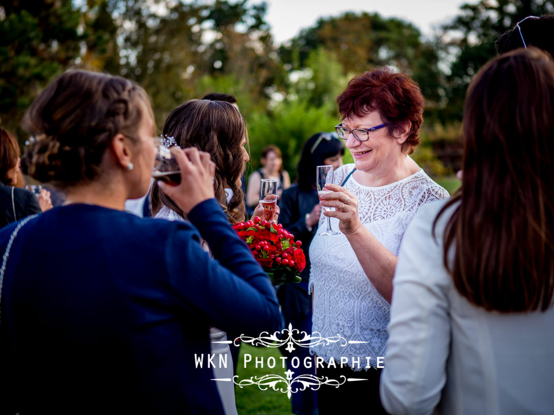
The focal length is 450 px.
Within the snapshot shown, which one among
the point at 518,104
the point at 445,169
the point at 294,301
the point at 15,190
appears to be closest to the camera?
the point at 518,104

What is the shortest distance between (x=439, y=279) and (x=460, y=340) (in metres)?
0.22

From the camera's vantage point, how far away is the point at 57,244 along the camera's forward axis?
138 cm

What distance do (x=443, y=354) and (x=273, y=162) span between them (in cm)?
766

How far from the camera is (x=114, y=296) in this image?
135 cm

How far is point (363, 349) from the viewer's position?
2.60 meters

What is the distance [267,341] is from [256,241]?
5.97 feet

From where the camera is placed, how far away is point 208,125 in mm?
2562

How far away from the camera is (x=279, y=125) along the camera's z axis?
45.8ft

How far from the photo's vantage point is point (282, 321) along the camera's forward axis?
1.62 metres

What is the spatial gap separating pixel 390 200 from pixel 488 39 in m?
35.1

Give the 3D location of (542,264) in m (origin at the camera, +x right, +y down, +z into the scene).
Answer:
(0.77, 0.17, 1.29)

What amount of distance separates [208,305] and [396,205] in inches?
64.9

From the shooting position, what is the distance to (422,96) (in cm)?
292

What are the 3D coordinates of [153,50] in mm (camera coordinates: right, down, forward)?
(-5738, -7354, 21288)

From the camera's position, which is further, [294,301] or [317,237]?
[294,301]

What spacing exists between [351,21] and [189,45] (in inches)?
840

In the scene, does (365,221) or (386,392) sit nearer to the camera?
(386,392)

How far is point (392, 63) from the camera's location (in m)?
41.9

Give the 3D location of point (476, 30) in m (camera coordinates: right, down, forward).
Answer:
(15.37, -13.60, 34.41)

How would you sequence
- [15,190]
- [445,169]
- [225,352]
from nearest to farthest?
[225,352] → [15,190] → [445,169]

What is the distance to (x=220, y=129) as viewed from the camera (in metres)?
2.59

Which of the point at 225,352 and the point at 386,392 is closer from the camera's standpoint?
the point at 386,392
